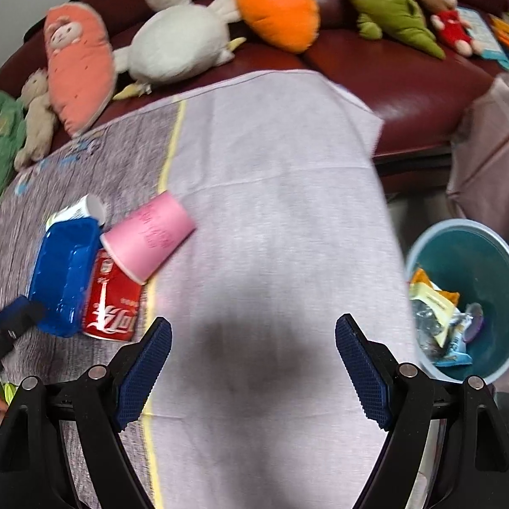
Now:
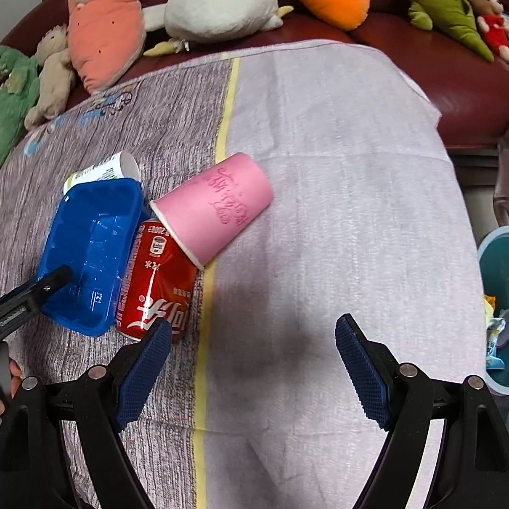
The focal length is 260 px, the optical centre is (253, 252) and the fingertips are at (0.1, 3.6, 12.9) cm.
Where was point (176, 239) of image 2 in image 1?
[117, 261]
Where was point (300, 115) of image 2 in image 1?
[226, 149]
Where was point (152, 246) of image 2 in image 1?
[102, 267]
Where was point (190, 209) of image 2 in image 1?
[126, 238]
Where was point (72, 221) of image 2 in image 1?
[53, 253]
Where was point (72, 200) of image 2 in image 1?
[52, 235]
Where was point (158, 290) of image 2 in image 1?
[108, 299]
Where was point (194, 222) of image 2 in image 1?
[130, 248]
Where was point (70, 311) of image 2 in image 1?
[53, 322]
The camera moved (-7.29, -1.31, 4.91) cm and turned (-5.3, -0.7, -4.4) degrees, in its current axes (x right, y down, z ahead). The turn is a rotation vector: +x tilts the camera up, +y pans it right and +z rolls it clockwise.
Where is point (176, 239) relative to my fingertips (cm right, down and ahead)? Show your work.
Match in image 1: (117, 261)
Lens distortion: too large to triangulate
Depth ≈ 17.2 cm
Right of the camera ≈ -5.3 cm
Down from the camera ≈ -0.9 cm
Offset = (right, down, depth) − fingertips = (-5.3, -0.9, 17.2) − (0.1, 3.6, 12.9) = (-5.4, -4.5, 4.3) cm
Is that point where the fingertips would close? no
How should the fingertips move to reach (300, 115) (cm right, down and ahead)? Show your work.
Match in image 1: (226, 149)
Lens distortion: too large to triangulate
Depth ≈ 26.4 cm
Right of the camera ≈ 5.3 cm
Down from the camera ≈ -15.6 cm
Offset = (right, down, depth) − fingertips = (5.3, -15.6, 26.4) − (0.1, 3.6, 12.9) = (5.2, -19.2, 13.5) cm
Is that point where the fingertips would close? no
